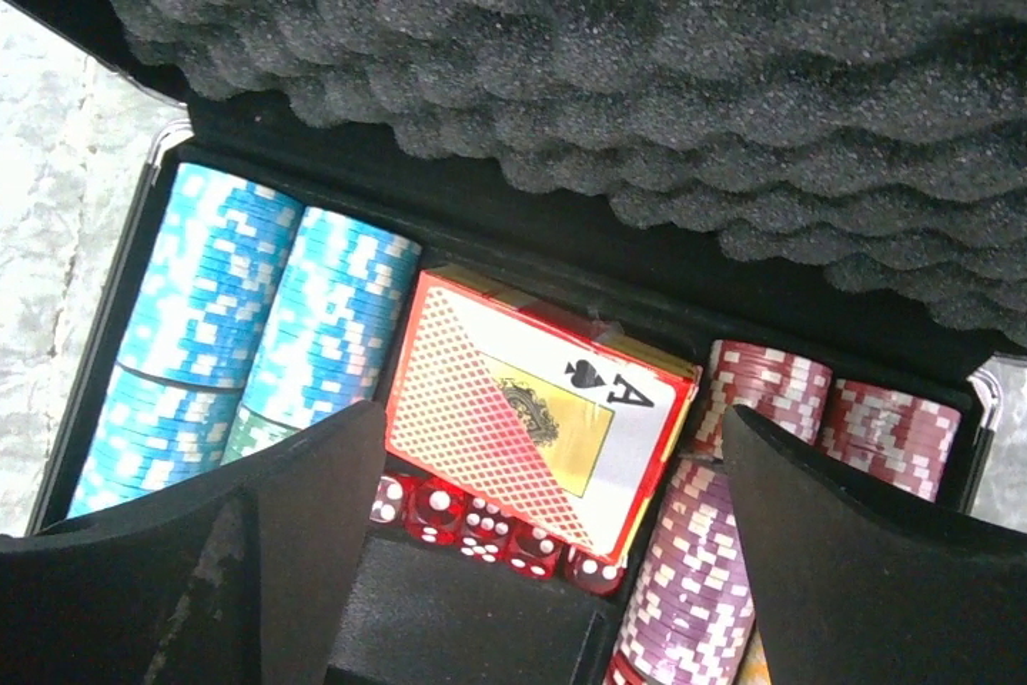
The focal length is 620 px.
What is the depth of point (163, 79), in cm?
19.2
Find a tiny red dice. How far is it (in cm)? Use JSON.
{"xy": [434, 520], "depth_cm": 20.7}
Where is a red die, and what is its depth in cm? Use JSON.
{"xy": [598, 577], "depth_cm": 21.1}
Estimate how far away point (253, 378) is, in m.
0.20
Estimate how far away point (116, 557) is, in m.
0.06
